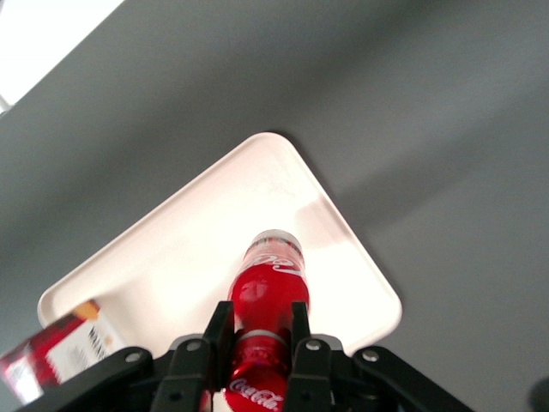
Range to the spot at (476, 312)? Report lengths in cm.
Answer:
36.5
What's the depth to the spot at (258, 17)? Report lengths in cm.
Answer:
34.3
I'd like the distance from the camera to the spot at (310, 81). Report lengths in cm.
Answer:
34.7
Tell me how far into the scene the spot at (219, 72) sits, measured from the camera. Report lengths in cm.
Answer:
35.4
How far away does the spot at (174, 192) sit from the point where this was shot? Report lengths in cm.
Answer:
37.8
